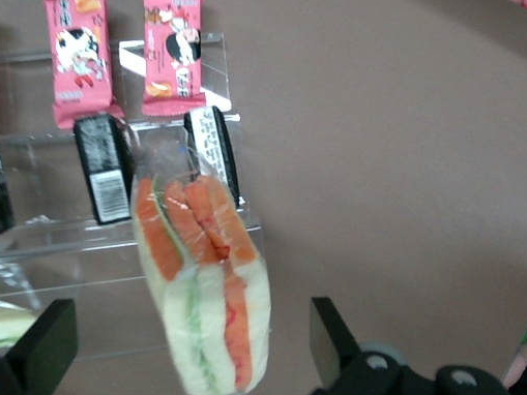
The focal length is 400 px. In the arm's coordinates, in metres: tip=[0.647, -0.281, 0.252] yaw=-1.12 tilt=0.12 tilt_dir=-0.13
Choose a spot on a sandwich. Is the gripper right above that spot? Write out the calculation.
Sandwich: pixel (202, 290)
Spot straight below the gripper: (197, 295)
Error right in the image ≈ 0.003 m
Error up in the image ≈ 0.002 m
Image right, in the arm's axes = (cos(yaw), sin(yaw)) = (cos(-1.12), sin(-1.12)) = (0.436, -0.900)
Image up, in the arm's axes = (-sin(yaw), cos(yaw)) = (0.900, 0.436)
Move = error right × image right + error up × image up = 0.003 × (0.436, -0.900) + 0.002 × (0.900, 0.436) = (0.003, -0.002) m
Target = tip + move = (0.647, -0.281) + (0.003, -0.002) = (0.650, -0.283) m
Length of the move = √(0.003² + (-0.002)²) = 0.004 m
Lined up (within 0.02 m)? 0.004 < 0.02, so yes
